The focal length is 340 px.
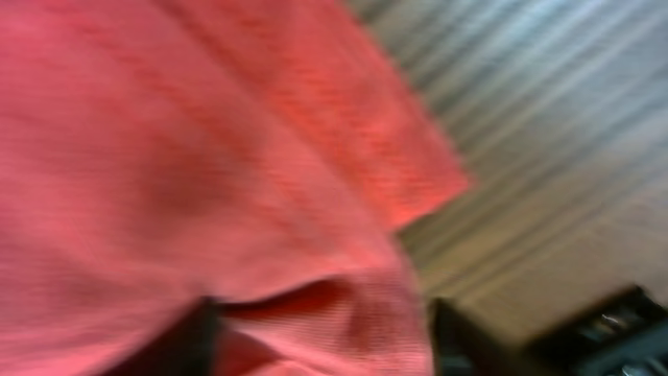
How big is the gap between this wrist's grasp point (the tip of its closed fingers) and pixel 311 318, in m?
0.01

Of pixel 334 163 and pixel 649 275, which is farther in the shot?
pixel 649 275

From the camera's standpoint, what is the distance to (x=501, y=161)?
90mm

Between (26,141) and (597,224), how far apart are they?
0.16 metres

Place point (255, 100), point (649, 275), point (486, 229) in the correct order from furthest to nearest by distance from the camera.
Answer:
1. point (649, 275)
2. point (486, 229)
3. point (255, 100)

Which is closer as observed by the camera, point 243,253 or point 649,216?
point 243,253

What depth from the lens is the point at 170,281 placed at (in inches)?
3.35

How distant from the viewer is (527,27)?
68mm

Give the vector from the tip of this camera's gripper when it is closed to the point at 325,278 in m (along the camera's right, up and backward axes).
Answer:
(-0.001, 0.009, -0.001)

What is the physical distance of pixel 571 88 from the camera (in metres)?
0.08

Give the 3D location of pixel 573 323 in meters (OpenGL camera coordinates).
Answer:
(0.129, -0.072, -0.178)

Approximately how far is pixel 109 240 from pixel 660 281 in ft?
0.79

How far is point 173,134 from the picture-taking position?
63 mm

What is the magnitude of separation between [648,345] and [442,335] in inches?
6.60

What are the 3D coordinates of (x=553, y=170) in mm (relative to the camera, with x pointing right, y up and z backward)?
(65, 5, -97)

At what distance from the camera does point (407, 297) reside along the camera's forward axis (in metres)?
0.11

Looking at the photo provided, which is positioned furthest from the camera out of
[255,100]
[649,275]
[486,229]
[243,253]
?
[649,275]

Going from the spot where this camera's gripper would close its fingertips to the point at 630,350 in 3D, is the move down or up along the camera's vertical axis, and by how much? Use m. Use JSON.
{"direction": "down", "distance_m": 0.047}

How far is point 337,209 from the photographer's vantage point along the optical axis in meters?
0.08

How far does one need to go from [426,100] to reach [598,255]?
12.0cm

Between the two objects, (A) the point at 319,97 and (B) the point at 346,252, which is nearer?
(A) the point at 319,97

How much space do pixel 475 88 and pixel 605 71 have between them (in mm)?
34

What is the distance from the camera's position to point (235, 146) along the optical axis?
2.64 inches

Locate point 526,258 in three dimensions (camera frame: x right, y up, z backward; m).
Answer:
(0.073, -0.027, -0.126)

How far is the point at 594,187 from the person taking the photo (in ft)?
0.35

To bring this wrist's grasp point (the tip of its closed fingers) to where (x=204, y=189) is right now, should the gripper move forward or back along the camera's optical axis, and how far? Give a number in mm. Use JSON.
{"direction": "back", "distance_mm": 23}
